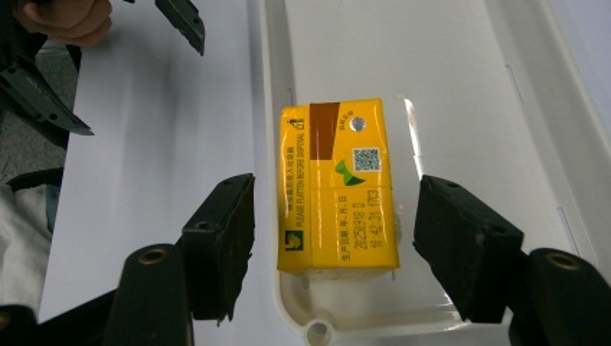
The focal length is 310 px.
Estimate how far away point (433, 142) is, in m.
0.231
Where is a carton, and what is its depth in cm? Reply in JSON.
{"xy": [336, 188], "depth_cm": 11.1}
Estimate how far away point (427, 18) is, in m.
0.271
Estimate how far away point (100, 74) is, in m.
0.273
